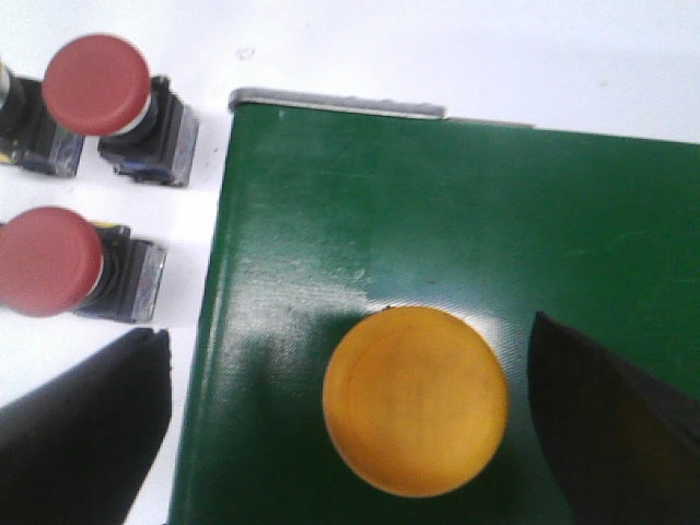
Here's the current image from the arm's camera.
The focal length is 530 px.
Quick one: depth of the surface at (235, 376)? (in centimetres) around 18.2 centimeters
Is it the case that the surface at (240, 329) lies farther from the camera than the surface at (555, 113)? no
camera to the surface at (579, 426) longer than camera to the surface at (537, 477)? no
For my depth test, please say which of the surface at (467, 277) and the surface at (408, 399) is the farther object. the surface at (467, 277)
What's the distance between the surface at (240, 329) and the surface at (467, 277)? (in centimetres) around 8.1 centimeters
